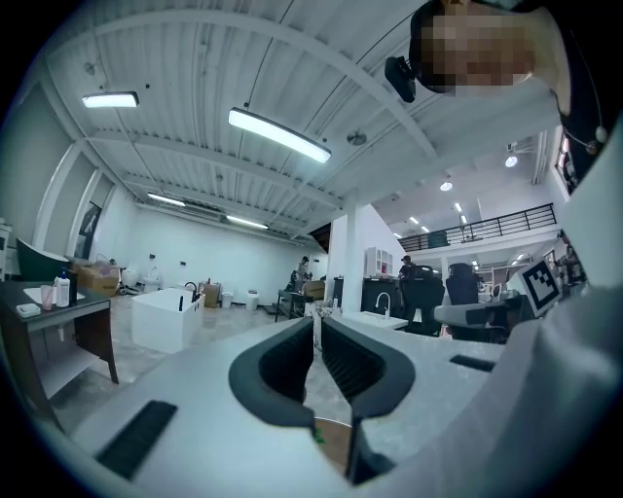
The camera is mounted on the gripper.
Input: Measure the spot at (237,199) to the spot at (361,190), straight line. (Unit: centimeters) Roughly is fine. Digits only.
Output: 286
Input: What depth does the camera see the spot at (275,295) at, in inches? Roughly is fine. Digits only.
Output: 186
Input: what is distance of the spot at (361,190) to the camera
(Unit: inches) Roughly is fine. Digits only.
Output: 95
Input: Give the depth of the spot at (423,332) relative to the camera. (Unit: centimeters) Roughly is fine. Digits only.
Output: 124
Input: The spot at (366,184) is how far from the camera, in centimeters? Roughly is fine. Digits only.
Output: 231
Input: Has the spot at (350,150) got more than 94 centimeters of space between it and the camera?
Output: yes
